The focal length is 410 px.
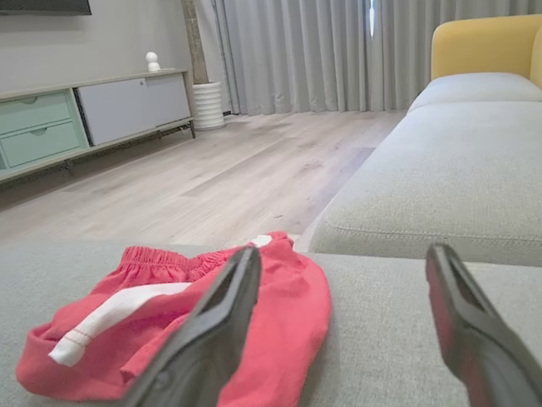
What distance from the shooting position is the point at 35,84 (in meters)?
2.557

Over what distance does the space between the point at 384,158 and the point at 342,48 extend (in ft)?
10.003

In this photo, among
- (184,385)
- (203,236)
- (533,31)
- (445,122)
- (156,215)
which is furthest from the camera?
(533,31)

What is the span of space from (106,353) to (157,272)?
0.307 feet

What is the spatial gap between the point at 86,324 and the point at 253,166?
207.5cm

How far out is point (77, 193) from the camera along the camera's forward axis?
2217mm

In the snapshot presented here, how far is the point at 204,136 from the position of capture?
3267mm

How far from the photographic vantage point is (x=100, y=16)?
9.516ft

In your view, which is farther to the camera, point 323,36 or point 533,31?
point 323,36

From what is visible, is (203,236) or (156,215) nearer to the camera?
(203,236)

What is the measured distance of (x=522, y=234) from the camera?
1.613 feet

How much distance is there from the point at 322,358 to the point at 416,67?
3532 mm

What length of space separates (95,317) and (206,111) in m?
3.322

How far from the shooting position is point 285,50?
3.801m

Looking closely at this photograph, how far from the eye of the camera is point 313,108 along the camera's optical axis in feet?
12.706

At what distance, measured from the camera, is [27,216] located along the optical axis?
6.421 ft

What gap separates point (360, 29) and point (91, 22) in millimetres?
2002

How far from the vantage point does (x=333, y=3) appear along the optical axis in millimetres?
3486

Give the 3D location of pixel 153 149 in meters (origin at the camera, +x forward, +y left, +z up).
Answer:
(3.032, 0.799, 0.369)

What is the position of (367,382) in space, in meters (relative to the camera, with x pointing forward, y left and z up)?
(0.248, -0.060, -0.114)

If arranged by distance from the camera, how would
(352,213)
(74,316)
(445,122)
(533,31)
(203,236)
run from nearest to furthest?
(74,316) < (352,213) < (445,122) < (203,236) < (533,31)

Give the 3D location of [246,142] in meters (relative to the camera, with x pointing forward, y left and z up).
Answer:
(2.877, 0.157, 0.409)

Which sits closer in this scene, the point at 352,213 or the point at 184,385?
the point at 184,385
